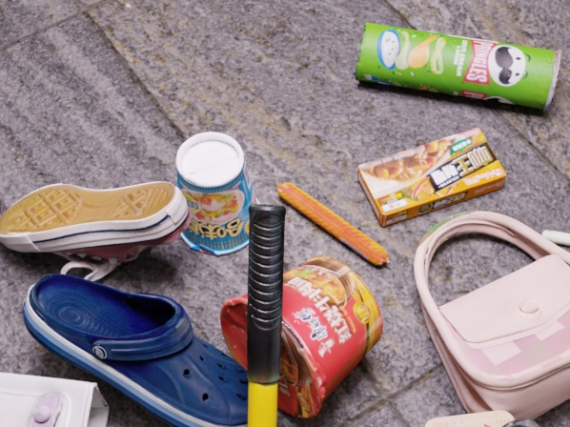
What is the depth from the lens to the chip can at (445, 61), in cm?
104.4
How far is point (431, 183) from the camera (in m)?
0.982
